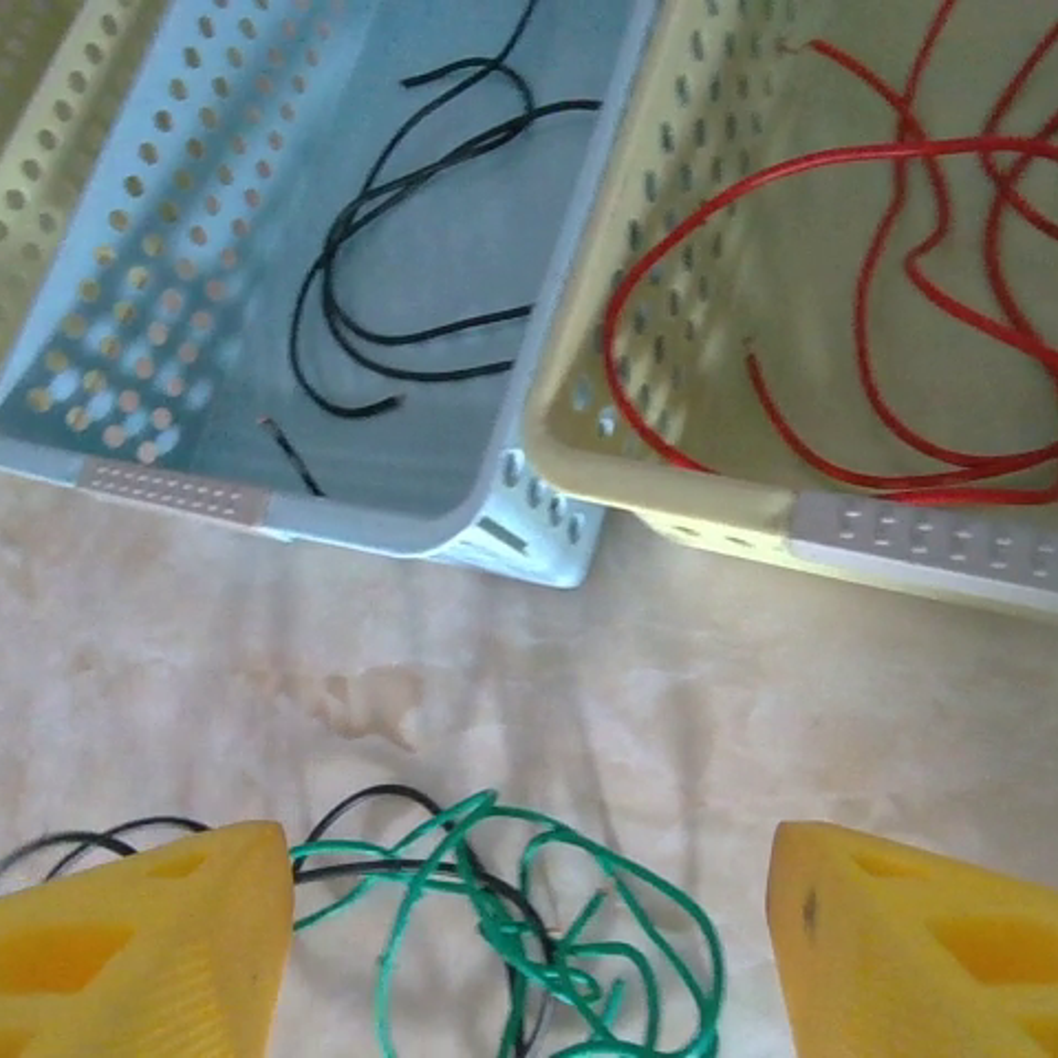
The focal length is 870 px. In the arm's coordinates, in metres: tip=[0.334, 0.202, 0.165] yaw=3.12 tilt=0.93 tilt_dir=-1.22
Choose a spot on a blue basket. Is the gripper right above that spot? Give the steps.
Blue basket: at (173, 490)
Going straight down, the gripper lands at: (785, 880)
Gap right in the picture: about -0.139 m
Gap up in the picture: about 0.101 m
Picture right, in the arm's axes = (cos(yaw), sin(yaw)) = (cos(3.12), sin(3.12)) = (-1.000, 0.022)
Picture up, in the arm's axes = (-sin(yaw), cos(yaw)) = (-0.022, -1.000)
Move = gap right * picture right + gap up * picture up = -0.139 * (-1.000, 0.022) + 0.101 * (-0.022, -1.000) = (0.137, -0.104) m
New position = tip + move = (0.334, 0.202) + (0.137, -0.104) = (0.471, 0.098) m
Length of the move = sqrt(0.137^2 + (-0.104)^2) = 0.172 m
Lined up (within 0.02 m)? 0.172 >= 0.02, so no
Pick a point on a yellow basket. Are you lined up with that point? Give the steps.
Yellow basket: at (1010, 541)
Going straight down, the gripper lands at: (785, 880)
Gap right in the picture: about 0.059 m
Gap up in the picture: about 0.052 m
Picture right, in the arm's axes = (cos(yaw), sin(yaw)) = (cos(3.12), sin(3.12)) = (-1.000, 0.022)
Picture up, in the arm's axes = (-sin(yaw), cos(yaw)) = (-0.022, -1.000)
Move = gap right * picture right + gap up * picture up = 0.059 * (-1.000, 0.022) + 0.052 * (-0.022, -1.000) = (-0.060, -0.051) m
New position = tip + move = (0.334, 0.202) + (-0.060, -0.051) = (0.274, 0.151) m
Length of the move = sqrt((-0.060)^2 + (-0.051)^2) = 0.079 m
Lined up (within 0.02 m)? 0.079 >= 0.02, so no
